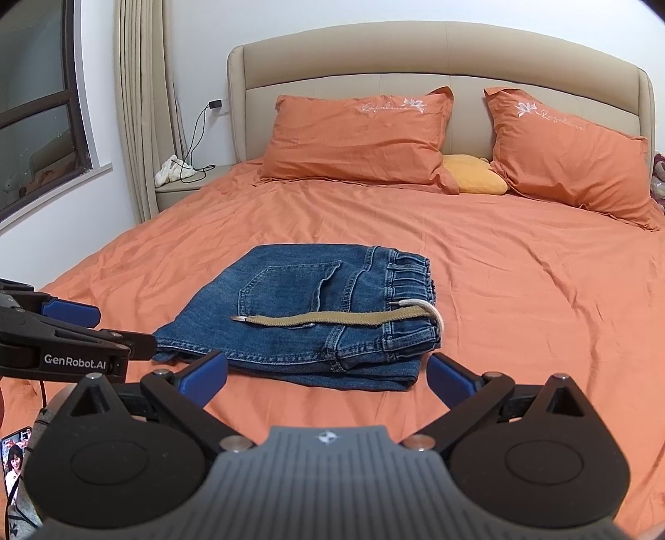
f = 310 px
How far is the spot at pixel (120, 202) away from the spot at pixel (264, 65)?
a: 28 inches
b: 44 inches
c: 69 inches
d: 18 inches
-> b
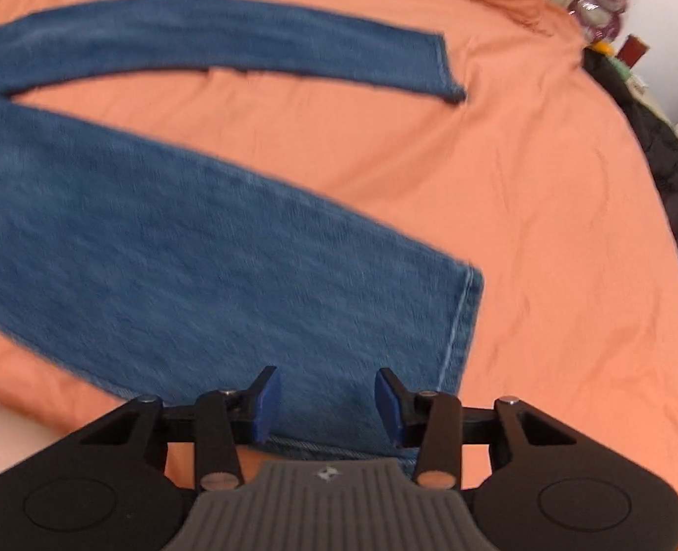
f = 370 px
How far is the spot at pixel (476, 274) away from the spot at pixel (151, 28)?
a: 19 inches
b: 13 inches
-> a
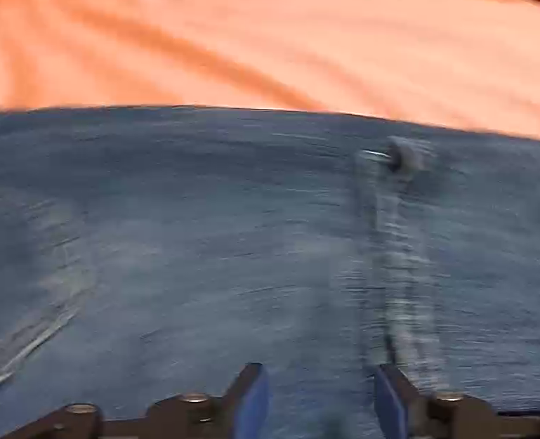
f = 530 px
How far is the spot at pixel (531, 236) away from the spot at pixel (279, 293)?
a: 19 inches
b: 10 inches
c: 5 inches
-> c
